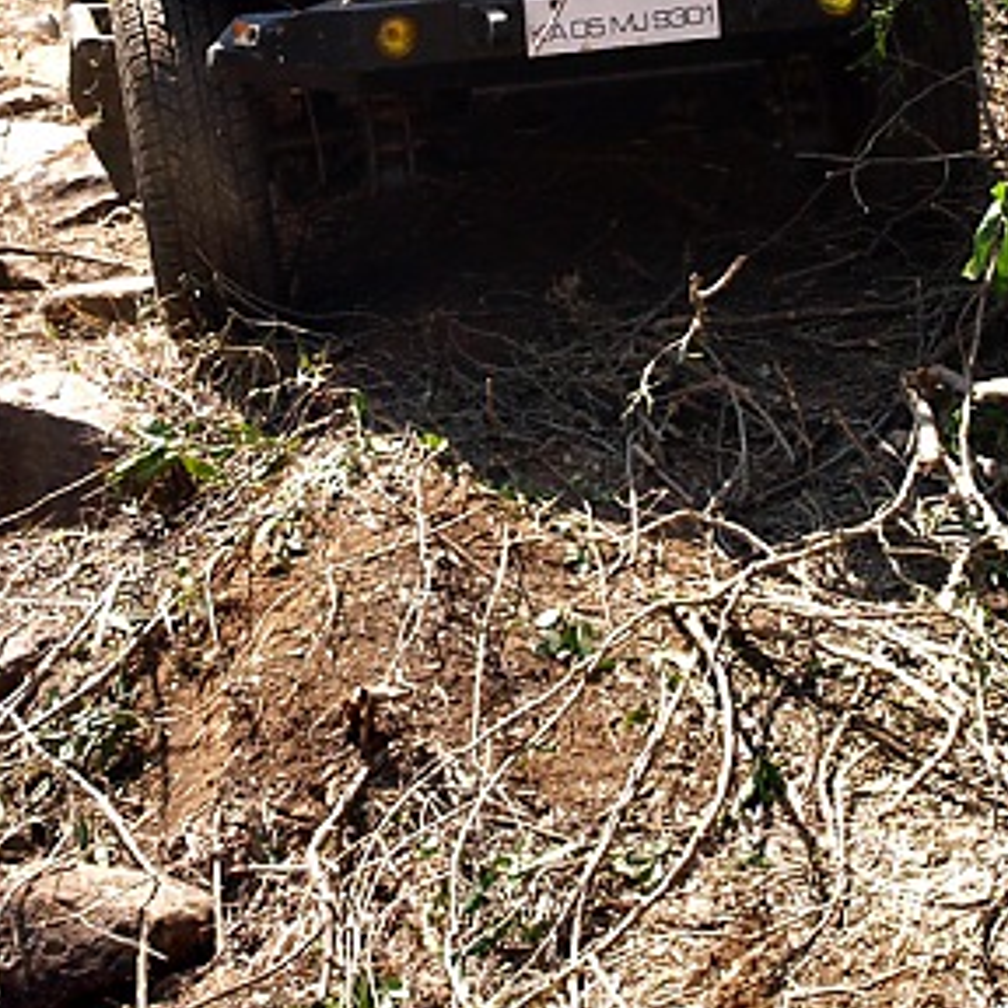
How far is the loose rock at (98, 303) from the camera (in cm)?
555.1
